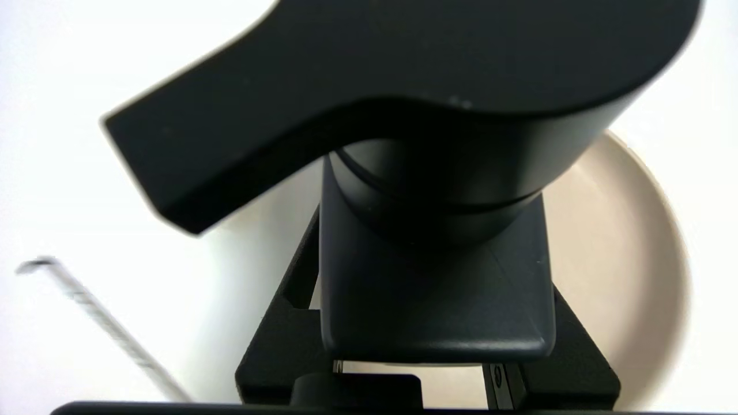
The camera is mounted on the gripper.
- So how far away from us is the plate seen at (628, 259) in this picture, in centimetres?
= 24.0
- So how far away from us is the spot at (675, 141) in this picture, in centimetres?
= 26.6
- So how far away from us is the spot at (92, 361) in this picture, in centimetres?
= 25.5
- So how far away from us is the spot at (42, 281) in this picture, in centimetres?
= 26.7
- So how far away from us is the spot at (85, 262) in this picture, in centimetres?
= 26.9
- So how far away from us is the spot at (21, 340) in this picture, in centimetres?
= 25.9
